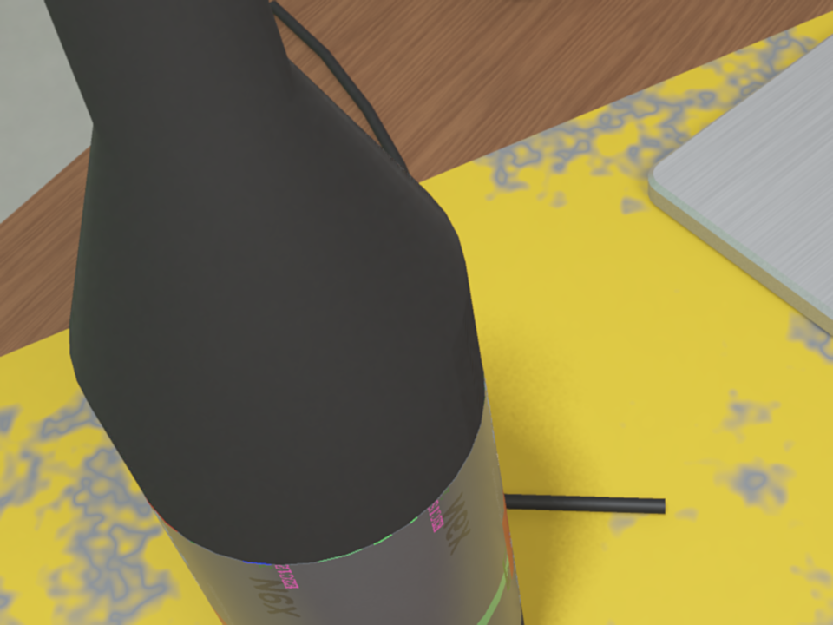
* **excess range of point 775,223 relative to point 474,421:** 202 mm
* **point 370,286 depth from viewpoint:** 217 mm
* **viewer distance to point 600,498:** 413 mm
